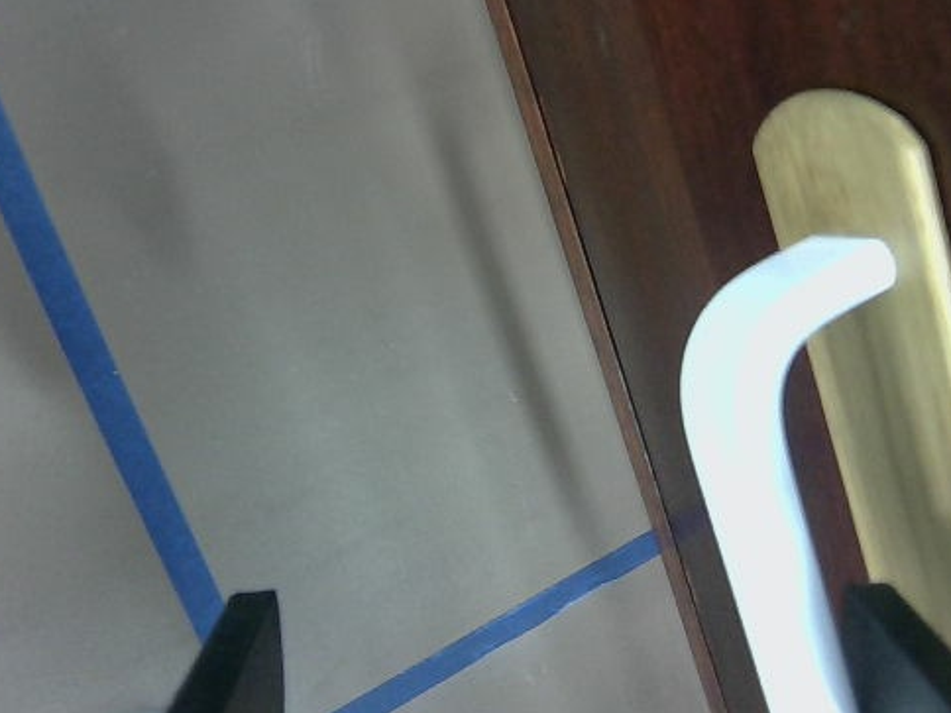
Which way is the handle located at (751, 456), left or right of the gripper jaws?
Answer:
Right, that's it.
